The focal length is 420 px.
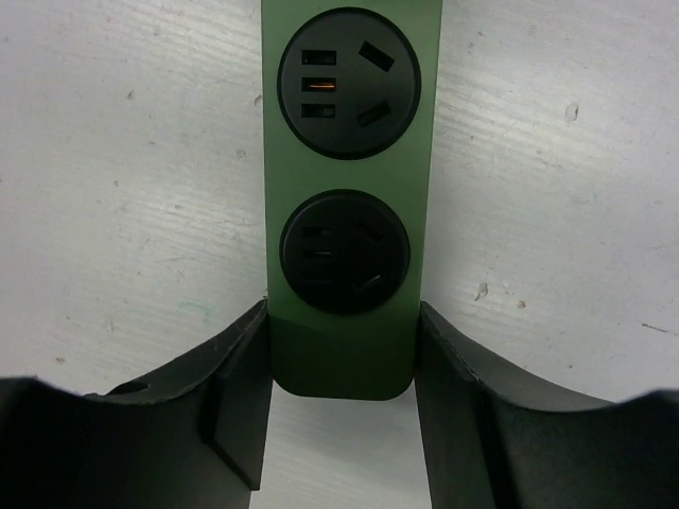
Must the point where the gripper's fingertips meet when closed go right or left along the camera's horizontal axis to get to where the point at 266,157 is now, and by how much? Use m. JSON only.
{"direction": "left", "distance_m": 0.020}

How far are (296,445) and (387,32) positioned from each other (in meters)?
0.153

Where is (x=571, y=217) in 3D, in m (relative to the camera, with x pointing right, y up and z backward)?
(0.075, 0.014, -0.139)

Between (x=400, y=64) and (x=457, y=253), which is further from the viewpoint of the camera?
(x=457, y=253)

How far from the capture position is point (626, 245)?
140 millimetres

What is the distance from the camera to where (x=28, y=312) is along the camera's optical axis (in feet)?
0.539

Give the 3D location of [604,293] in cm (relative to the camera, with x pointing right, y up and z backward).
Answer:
(9.0, -1.1, -14.5)

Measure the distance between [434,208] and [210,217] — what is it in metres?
0.078

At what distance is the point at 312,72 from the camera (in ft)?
0.338

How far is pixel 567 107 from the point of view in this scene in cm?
13.0

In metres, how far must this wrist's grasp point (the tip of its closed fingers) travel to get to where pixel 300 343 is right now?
0.028

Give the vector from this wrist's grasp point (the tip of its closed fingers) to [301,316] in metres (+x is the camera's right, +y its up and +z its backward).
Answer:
(-0.012, 0.002, 0.026)

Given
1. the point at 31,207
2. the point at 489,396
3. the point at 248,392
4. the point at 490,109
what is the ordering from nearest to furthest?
the point at 489,396
the point at 248,392
the point at 490,109
the point at 31,207

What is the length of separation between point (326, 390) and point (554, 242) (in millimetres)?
91

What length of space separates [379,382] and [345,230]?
0.049 meters

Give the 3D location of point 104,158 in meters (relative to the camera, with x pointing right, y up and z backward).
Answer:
(-0.085, 0.036, -0.145)

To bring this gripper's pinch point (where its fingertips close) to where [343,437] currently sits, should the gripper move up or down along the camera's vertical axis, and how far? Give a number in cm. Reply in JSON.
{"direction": "down", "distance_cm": 5.4}

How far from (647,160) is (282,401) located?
0.155 metres

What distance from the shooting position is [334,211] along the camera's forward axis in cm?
11.2

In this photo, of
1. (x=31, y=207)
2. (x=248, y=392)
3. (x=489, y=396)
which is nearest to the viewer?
(x=489, y=396)

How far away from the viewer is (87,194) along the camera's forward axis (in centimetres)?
14.9

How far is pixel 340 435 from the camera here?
16.9 centimetres

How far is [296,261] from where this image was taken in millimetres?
117

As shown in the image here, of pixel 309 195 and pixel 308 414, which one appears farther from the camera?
pixel 308 414

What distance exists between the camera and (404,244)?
0.113 metres

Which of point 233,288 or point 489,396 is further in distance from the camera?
point 233,288
